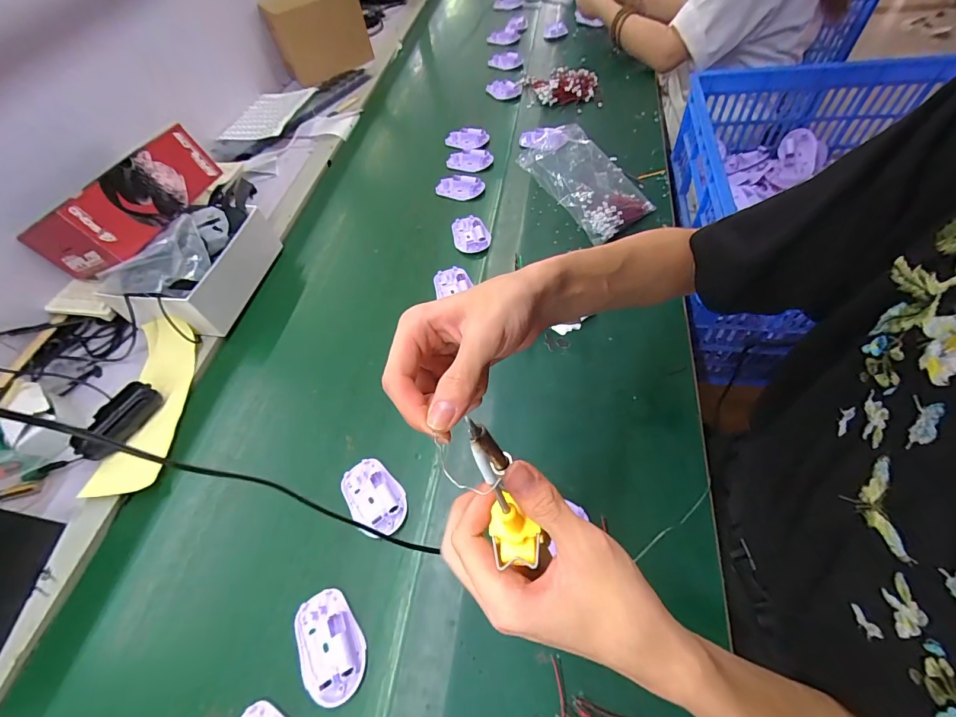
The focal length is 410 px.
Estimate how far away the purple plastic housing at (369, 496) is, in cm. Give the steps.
Edge pixels: (347, 471), (399, 529)
True span ≈ 9.3 cm
Apparent span = √((399 − 347)² + (529 − 471)²) = 78 px
Depth = focal length × true span / apparent span = 410 × 9.3 / 78 = 48.9 cm
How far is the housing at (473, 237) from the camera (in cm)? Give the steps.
Edge pixels: (452, 234), (490, 234)
True span ≈ 6.8 cm
Apparent span = 490 − 452 = 38 px
Depth = focal length × true span / apparent span = 410 × 6.8 / 38 = 73.4 cm
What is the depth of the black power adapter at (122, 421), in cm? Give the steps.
Edge pixels: (76, 454), (150, 384)
True span ≈ 13.9 cm
Apparent span = √((150 − 76)² + (454 − 384)²) = 102 px
Depth = focal length × true span / apparent span = 410 × 13.9 / 102 = 55.9 cm
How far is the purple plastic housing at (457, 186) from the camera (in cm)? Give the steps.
Edge pixels: (435, 186), (484, 189)
True span ≈ 9.7 cm
Apparent span = √((484 − 435)² + (189 − 186)²) = 49 px
Depth = focal length × true span / apparent span = 410 × 9.7 / 49 = 81.2 cm
